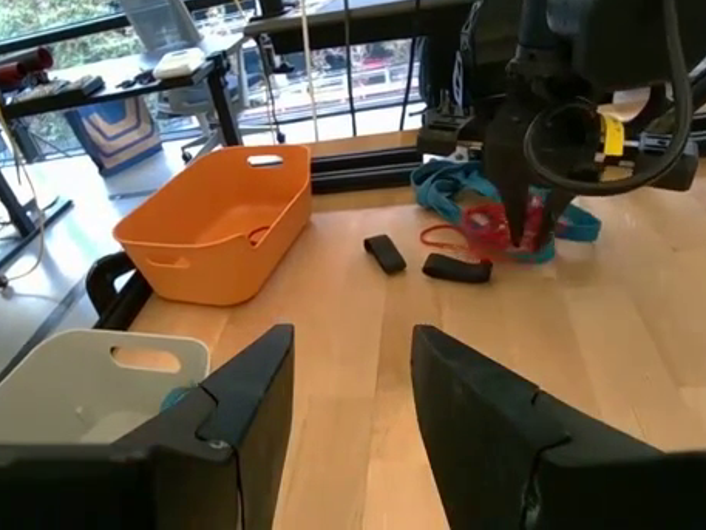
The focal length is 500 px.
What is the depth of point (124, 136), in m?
3.35
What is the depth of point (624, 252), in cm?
40.9
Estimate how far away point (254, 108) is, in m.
2.79
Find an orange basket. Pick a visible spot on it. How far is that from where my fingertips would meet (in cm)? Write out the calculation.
Where the fingertips would meet: at (358, 344), depth ≈ 11.0 cm
Orange basket: at (203, 268), depth ≈ 43.6 cm
Forward = object depth - fingertip depth = 43.6 - 11.0 = 32.6 cm
Right of the fingertips ≈ -10.5 cm
Down from the fingertips ≈ -0.9 cm
Total distance = √(forward² + right² + down²) = √(32.6² + (-10.5)² + (-0.9)²) = 34.3 cm
